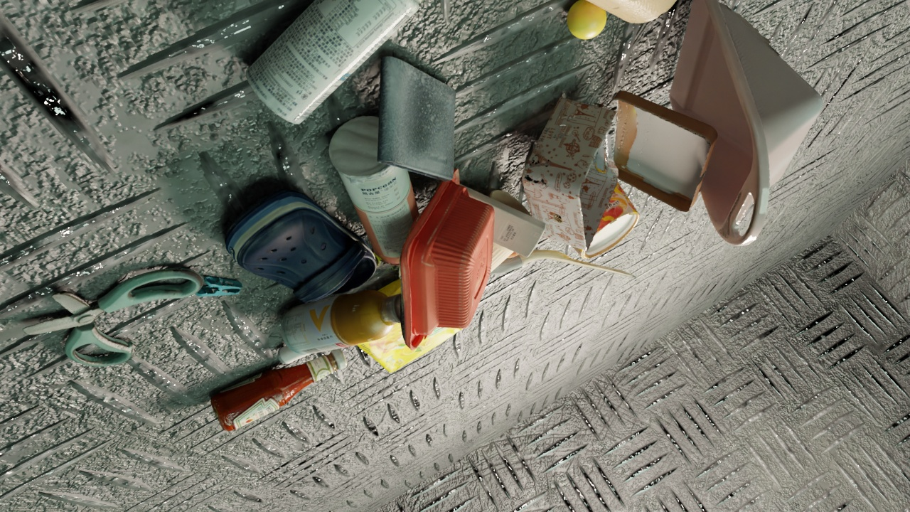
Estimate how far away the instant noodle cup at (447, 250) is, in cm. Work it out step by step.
Opposite edges: (456, 172), (442, 326)
True size across the view ≈ 18.6 cm
Size in the image = √((456 − 442)² + (326 − 172)²) = 155 px
Focal length ≈ 650 px
Distance from the camera = focal length × true size / size in the image = 650 × 18.6 / 155 = 78.0 cm
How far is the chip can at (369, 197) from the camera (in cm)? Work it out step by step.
Opposite edges: (336, 130), (399, 263)
True size across the view ≈ 16.2 cm
Size in the image = √((399 − 336)² + (263 − 130)²) = 147 px
Distance from the camera = focal length × true size / size in the image = 650 × 16.2 / 147 = 71.6 cm
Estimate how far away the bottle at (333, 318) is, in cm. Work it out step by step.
Opposite edges: (282, 334), (394, 311)
True size across the view ≈ 14.9 cm
Size in the image = √((394 − 282)² + (334 − 311)²) = 114 px
Distance from the camera = focal length × true size / size in the image = 650 × 14.9 / 114 = 85.0 cm
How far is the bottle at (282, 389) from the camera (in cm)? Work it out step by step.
Opposite edges: (216, 414), (345, 357)
True size across the view ≈ 21.6 cm
Size in the image = √((345 − 216)² + (414 − 357)²) = 141 px
Distance from the camera = focal length × true size / size in the image = 650 × 21.6 / 141 = 99.6 cm
